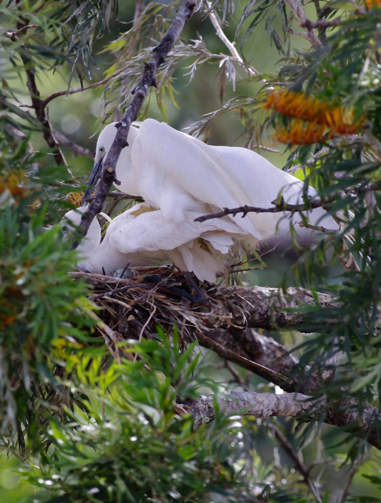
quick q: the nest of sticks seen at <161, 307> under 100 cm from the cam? No.
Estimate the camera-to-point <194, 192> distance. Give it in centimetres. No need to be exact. Approx. 170 cm.
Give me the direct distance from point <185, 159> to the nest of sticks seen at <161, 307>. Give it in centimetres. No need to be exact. Approx. 30 cm.
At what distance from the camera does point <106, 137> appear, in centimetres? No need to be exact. Approx. 190 cm.
